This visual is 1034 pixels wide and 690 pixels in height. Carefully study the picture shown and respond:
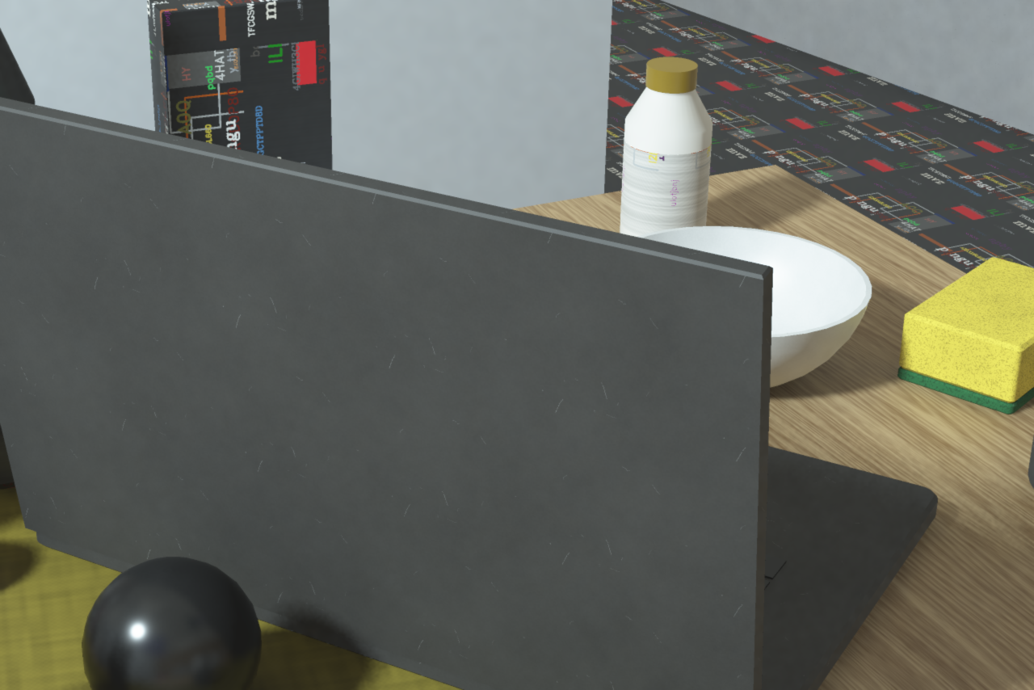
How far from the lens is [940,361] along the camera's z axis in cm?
100.1

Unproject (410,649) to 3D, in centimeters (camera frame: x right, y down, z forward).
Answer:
(-4.2, 12.0, 75.9)

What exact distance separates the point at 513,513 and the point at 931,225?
3.082 m

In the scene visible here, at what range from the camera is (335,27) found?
4.600 ft

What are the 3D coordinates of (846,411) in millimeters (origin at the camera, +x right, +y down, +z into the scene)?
(169, 34, 986)

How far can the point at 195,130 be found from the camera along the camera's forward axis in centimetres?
107.3

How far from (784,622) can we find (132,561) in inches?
10.87

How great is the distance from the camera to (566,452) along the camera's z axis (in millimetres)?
664

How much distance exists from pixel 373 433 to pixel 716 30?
4.225m

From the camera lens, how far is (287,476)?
0.742 m

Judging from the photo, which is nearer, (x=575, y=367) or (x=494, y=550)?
(x=575, y=367)

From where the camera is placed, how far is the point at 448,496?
70.4 cm

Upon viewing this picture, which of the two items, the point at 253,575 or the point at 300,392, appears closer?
the point at 300,392

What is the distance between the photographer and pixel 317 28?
42.42 inches

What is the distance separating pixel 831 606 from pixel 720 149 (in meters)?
3.279

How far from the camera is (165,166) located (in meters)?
0.688

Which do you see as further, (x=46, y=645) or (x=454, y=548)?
(x=46, y=645)

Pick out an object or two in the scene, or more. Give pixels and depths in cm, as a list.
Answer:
- bottle [666, 152]: 112.8 cm
- sponge [976, 338]: 98.3 cm
